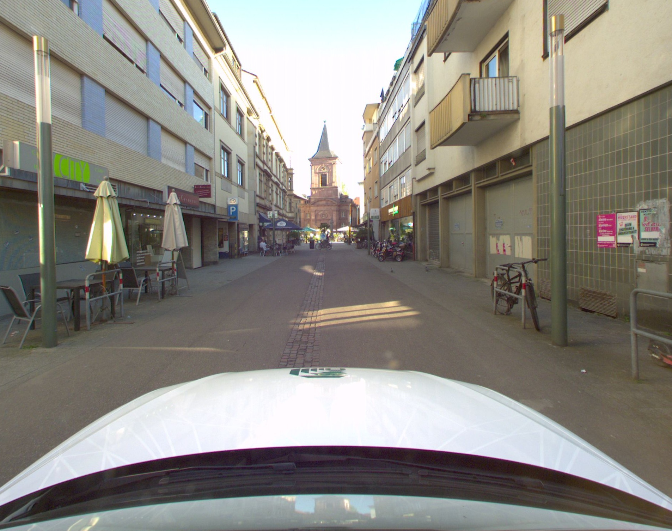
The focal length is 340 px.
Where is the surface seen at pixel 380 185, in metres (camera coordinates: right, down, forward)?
(3.98, -7.26, 31.09)

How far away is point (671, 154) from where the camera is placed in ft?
17.0

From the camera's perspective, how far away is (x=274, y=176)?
41.9 meters

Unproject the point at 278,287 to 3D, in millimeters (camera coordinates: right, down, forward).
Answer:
(-1835, 649, 10667)

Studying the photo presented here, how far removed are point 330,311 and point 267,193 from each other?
104 ft

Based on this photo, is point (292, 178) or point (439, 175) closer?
point (439, 175)

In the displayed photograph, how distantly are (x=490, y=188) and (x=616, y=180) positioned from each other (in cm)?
557

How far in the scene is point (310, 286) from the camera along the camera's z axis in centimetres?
1119

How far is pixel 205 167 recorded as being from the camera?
1746cm

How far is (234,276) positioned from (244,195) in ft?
47.5

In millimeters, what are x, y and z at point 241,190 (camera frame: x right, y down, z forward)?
(-7189, -5627, 25214)

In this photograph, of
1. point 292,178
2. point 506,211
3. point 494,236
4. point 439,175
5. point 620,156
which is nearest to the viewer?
point 620,156

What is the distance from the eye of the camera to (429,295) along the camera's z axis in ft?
29.3

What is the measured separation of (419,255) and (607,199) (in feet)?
42.7

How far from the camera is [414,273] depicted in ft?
45.6

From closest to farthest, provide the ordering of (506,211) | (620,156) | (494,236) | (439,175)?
1. (620,156)
2. (506,211)
3. (494,236)
4. (439,175)

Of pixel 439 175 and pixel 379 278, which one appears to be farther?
pixel 439 175

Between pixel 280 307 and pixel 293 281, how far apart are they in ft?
15.2

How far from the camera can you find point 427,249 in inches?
756

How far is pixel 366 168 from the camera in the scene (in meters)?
41.8

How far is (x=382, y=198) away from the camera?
1216 inches

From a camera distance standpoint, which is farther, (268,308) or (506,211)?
(506,211)

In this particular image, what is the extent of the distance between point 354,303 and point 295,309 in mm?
1401
